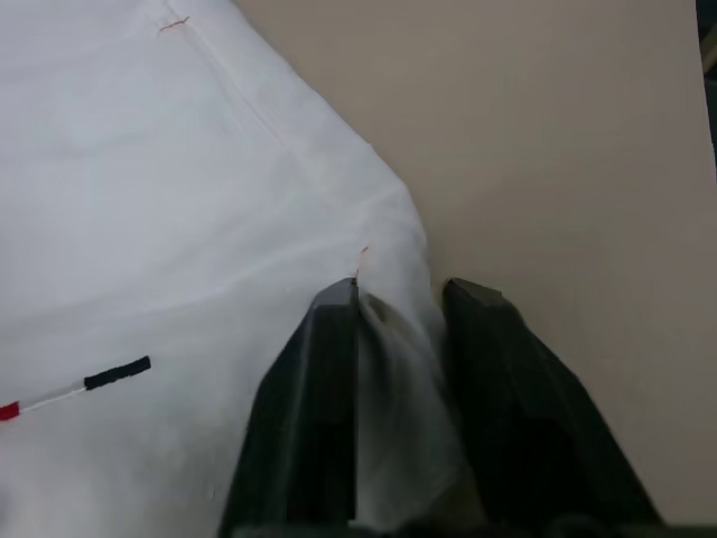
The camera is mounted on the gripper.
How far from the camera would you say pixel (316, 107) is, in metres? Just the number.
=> 0.119
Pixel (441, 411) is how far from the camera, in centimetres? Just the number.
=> 8.5
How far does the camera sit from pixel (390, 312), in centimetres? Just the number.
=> 9.6
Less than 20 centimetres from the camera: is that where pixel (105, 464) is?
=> Yes
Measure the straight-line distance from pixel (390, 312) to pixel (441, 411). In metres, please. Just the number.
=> 0.023
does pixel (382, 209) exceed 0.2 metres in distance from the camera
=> No
